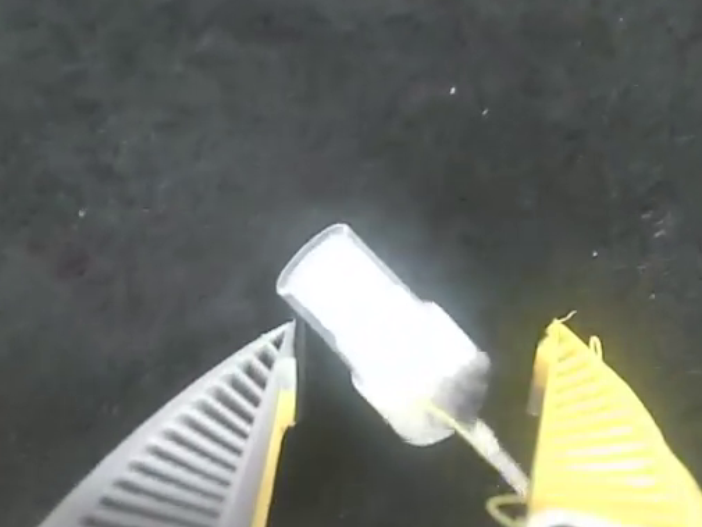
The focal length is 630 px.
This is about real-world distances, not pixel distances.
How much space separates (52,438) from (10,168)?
0.057m

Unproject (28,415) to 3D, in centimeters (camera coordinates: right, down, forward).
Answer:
(-6.5, 3.1, 13.2)

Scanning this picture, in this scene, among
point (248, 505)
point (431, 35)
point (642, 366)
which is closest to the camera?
point (248, 505)

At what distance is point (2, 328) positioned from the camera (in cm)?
12.5

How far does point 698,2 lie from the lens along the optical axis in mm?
119

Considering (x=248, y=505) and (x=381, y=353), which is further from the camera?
(x=381, y=353)

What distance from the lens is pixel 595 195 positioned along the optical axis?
0.131 metres

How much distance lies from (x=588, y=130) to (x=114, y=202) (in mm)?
93

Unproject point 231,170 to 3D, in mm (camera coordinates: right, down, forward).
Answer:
(-22, -18, 119)

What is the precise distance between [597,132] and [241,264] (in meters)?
0.076

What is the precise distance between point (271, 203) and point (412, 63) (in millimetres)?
37

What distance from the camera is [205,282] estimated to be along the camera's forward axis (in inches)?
4.98

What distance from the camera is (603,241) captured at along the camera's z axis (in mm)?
134

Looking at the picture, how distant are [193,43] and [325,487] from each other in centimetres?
10.0

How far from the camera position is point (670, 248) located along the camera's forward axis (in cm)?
13.7

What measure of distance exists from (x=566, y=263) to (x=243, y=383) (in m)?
0.073

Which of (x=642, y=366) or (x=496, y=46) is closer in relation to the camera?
(x=496, y=46)

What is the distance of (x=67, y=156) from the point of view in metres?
0.115

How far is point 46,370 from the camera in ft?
0.423

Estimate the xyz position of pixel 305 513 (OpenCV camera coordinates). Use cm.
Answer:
(-1.1, 5.9, 15.1)

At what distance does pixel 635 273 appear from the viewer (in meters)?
0.138

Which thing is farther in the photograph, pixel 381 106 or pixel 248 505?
pixel 381 106

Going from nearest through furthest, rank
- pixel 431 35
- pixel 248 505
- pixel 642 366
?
pixel 248 505 → pixel 431 35 → pixel 642 366
